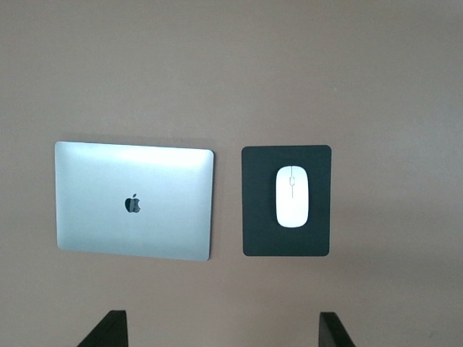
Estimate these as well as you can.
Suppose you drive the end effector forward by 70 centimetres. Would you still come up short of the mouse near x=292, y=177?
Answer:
No
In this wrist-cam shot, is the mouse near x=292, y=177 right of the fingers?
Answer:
Yes
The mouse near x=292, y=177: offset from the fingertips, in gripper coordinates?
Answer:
9.6 centimetres right, then 7.6 centimetres up, then 42.3 centimetres forward
